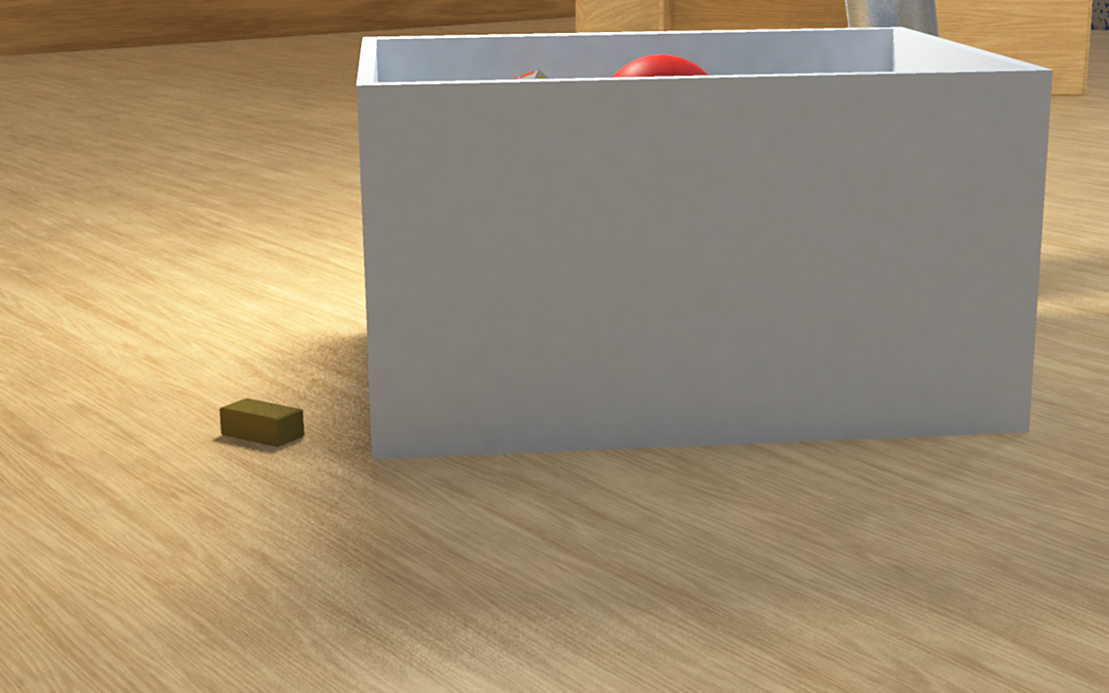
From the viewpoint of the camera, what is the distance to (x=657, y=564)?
0.85 m

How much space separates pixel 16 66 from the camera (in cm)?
322.2

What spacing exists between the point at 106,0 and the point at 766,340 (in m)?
2.80

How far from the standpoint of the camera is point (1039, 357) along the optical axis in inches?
47.51

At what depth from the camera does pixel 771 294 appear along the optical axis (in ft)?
3.30

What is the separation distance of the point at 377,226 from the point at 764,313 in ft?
0.76

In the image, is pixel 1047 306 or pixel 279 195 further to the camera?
pixel 279 195

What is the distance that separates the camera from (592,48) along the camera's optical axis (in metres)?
1.25

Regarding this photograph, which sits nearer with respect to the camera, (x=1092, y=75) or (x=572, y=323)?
(x=572, y=323)

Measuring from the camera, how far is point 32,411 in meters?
1.11

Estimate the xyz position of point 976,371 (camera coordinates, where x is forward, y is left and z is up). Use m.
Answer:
(1.032, -0.255, -0.015)

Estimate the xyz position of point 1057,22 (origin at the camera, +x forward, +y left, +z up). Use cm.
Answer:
(258.8, -76.2, 49.0)

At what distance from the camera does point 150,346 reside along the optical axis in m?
1.26

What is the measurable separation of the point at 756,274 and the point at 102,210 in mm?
991

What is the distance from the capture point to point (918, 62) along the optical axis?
3.964ft

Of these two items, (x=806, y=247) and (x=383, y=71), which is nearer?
(x=806, y=247)

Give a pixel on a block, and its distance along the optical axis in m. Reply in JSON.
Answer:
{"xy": [262, 422], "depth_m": 1.035}

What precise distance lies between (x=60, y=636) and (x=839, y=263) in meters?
0.49
